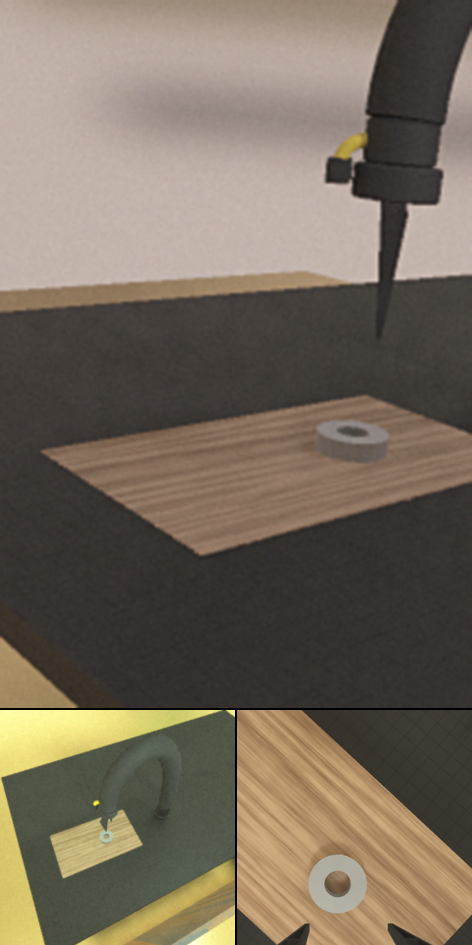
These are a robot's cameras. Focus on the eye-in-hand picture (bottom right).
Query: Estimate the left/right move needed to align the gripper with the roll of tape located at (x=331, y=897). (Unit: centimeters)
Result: Roughly 1.4 cm to the left.
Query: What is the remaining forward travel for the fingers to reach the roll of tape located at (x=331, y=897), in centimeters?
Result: 9.9 cm forward.
